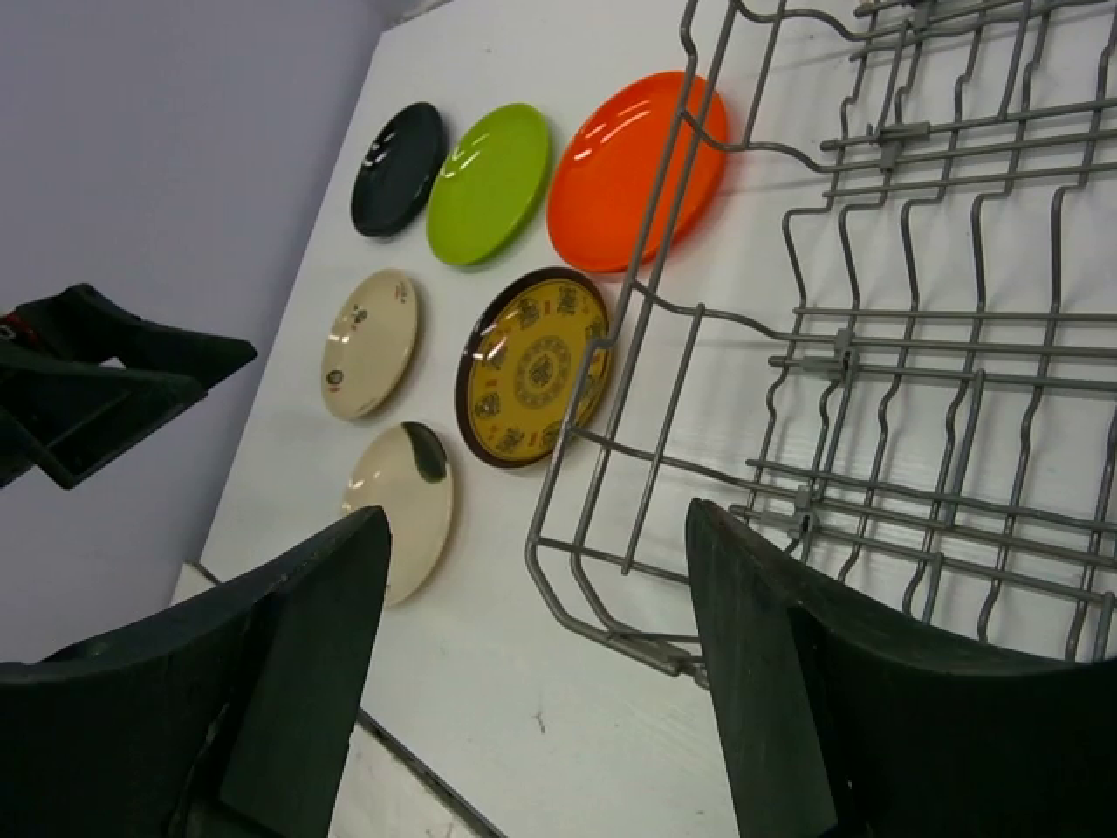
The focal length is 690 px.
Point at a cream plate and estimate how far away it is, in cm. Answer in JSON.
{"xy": [402, 475], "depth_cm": 58.3}
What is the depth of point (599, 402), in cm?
45.8
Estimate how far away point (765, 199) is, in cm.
41.5
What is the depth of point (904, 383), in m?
0.328
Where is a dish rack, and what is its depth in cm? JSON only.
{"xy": [936, 528], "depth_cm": 29.9}
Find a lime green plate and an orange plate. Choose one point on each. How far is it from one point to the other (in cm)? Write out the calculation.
Lime green plate: at (491, 184), depth ~ 60.3 cm
Orange plate: at (611, 161), depth ~ 51.1 cm
Offset across the image ~ 10.0 cm
Depth offset = 60.3 - 51.1 = 9.2 cm
Distance = sqrt(offset across the image**2 + depth offset**2) = sqrt(10.0**2 + 9.2**2) = 13.6 cm
